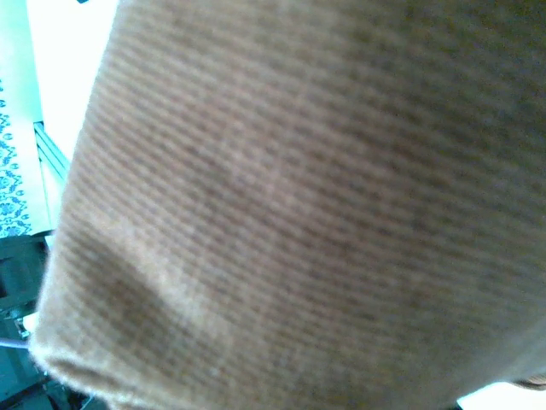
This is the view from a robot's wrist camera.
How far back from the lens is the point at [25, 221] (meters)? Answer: 0.680 m
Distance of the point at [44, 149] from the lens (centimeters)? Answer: 57.7 cm
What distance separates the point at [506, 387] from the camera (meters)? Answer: 0.142 m
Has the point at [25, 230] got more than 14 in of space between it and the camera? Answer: yes
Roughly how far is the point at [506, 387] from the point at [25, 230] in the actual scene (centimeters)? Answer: 82.5 cm
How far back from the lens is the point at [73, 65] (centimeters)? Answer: 39.1 cm
